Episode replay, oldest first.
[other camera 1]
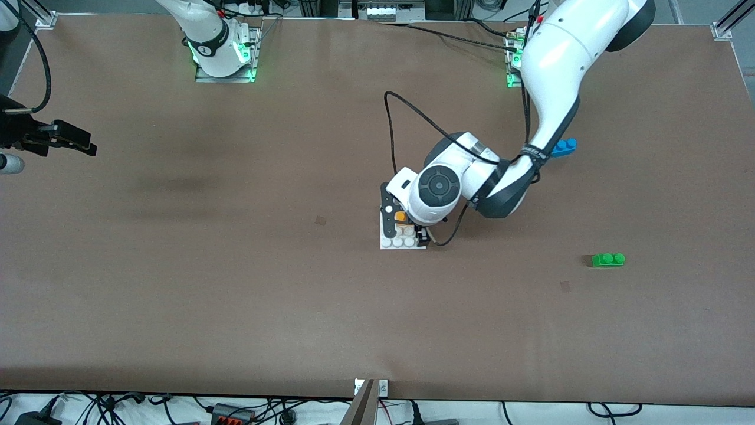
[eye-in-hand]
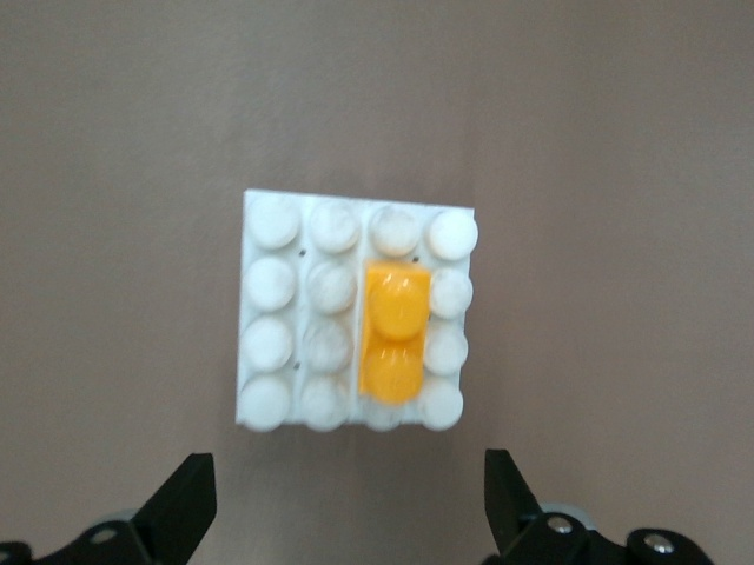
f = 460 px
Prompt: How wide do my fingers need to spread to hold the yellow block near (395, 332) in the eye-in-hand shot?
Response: around 3.1 centimeters

